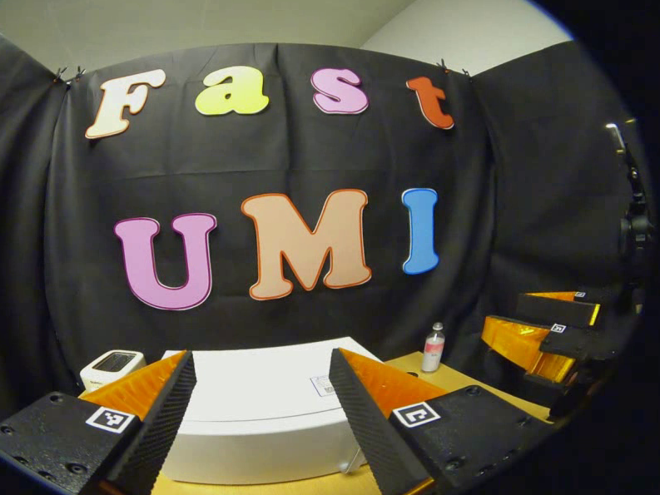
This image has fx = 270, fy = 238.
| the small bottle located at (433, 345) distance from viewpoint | 0.67 m. |
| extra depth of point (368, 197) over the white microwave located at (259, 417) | 0.50 m. |
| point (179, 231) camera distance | 0.59 m. |
